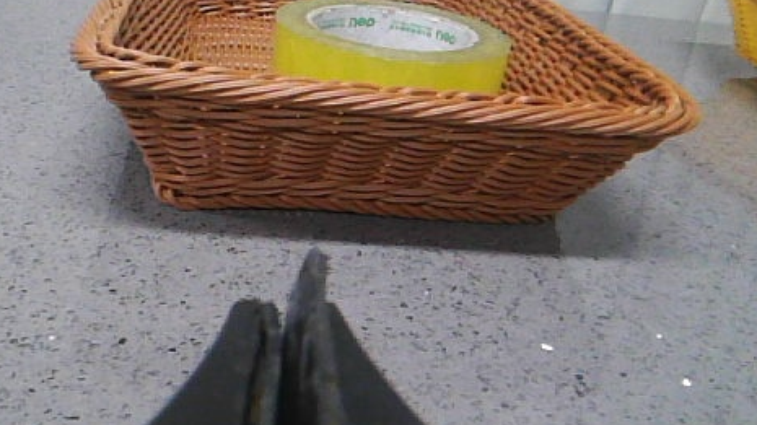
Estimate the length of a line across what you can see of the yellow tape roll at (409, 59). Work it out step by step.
Actual span ≈ 10.5 cm
Edges: (275, 32), (509, 54)
Apparent span = √((509 − 275)² + (54 − 32)²) = 235 px
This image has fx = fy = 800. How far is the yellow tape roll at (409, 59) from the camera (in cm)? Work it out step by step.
Depth = focal length × actual span / apparent span = 800 × 10.5 / 235 = 35.7 cm
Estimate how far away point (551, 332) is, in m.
0.276
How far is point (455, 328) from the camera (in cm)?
27.2
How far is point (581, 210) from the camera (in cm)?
36.7
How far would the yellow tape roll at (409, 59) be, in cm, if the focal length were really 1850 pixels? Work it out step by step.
Depth = focal length × actual span / apparent span = 1850 × 10.5 / 235 = 82.7 cm
